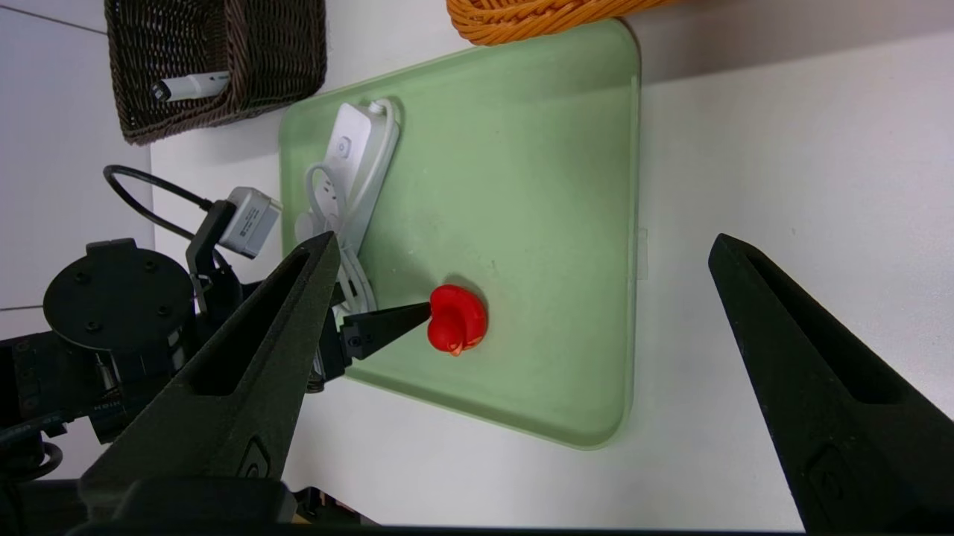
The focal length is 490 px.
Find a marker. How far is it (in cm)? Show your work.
Position in the image: (190, 88)
Opposite edges: (151, 92), (228, 82)
Size in pixels = sqrt((228 - 151)^2 + (92 - 82)^2) = 78 px
Real size ≈ 6.1 cm
Depth = focal length * real size / size in pixels = 490 * 6.1 / 78 = 38.3 cm
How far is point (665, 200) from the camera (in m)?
0.276
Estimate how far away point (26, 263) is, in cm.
66.6
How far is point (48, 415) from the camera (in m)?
0.237
